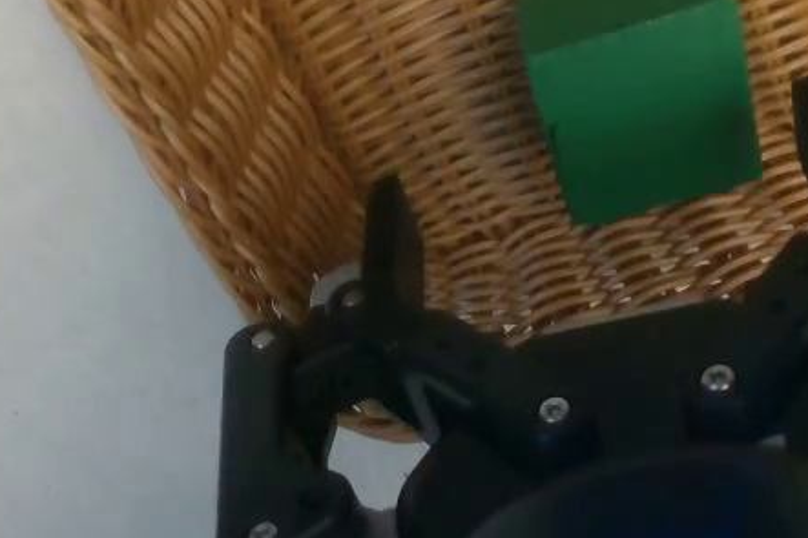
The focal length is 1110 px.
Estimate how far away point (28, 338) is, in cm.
38.0
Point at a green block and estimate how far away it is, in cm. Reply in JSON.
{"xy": [633, 44], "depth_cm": 25.5}
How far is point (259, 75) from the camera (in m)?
0.302
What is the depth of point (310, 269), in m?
0.310
